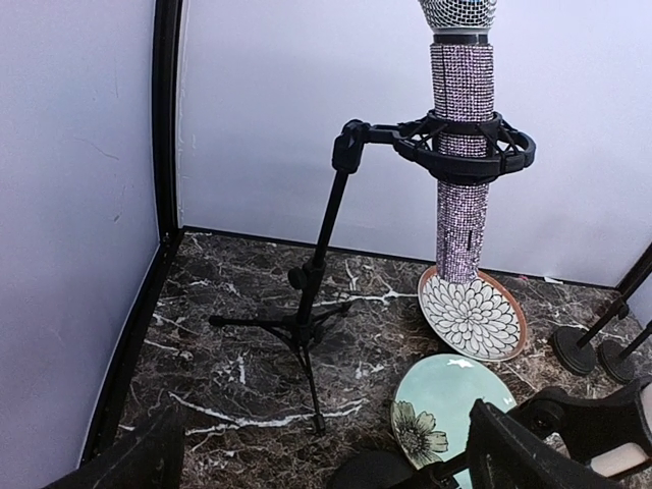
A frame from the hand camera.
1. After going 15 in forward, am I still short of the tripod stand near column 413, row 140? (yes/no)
No
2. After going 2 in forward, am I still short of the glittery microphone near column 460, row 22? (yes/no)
Yes
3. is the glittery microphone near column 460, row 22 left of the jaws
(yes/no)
No
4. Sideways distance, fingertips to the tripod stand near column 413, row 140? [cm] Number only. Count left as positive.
-5.9
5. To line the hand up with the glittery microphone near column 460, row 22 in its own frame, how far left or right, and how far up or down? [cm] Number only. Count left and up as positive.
-8.0, 13.9
